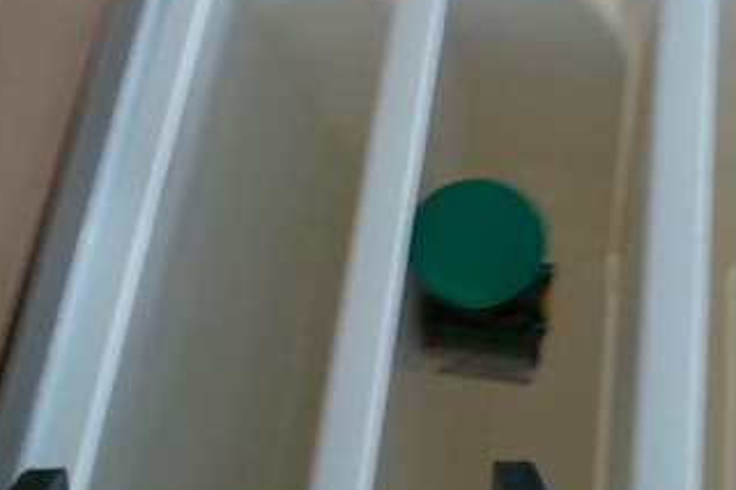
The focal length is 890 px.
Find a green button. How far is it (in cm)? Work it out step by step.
Position in the image: (479, 233)
Edge pixels: (478, 180), (478, 307)
Apparent size = 307 − 180 = 127 px
True size ≈ 3.6 cm
Depth = focal length × true size / apparent size = 890 × 3.6 / 127 = 25.2 cm
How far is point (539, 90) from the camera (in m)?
0.29
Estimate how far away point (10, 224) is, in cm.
21.9
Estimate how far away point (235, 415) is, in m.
0.27
